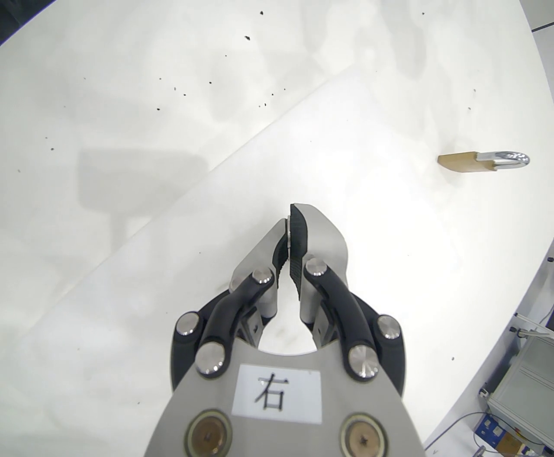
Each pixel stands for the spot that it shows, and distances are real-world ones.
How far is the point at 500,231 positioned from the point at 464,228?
0.09 metres

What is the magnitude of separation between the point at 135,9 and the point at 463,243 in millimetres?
361

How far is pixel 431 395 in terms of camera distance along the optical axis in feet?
0.80

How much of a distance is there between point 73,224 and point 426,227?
0.933ft

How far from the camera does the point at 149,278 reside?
0.13 meters

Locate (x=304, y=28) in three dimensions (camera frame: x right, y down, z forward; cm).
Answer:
(1.8, -14.1, 14.7)

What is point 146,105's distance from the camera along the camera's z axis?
0.12 metres

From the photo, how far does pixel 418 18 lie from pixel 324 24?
10.8 cm

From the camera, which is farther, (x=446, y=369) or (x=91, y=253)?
(x=446, y=369)

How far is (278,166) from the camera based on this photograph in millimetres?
148

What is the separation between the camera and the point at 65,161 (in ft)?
0.36

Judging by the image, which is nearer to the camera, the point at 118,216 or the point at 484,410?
the point at 118,216

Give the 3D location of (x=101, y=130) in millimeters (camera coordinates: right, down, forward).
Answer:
(-108, -52, 114)

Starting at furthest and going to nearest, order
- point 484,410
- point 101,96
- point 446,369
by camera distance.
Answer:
point 484,410, point 446,369, point 101,96

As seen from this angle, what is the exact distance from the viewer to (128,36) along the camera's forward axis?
114mm

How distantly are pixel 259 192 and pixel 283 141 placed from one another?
0.134ft

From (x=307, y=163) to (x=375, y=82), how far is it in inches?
3.78

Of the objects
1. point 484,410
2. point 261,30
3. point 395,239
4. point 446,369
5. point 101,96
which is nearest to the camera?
point 101,96

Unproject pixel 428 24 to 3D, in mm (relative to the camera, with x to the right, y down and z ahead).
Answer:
(143, -188, 182)

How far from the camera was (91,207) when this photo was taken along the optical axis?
115mm

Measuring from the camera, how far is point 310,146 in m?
0.15

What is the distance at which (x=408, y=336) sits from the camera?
8.36 inches

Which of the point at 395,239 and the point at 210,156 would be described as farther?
the point at 395,239
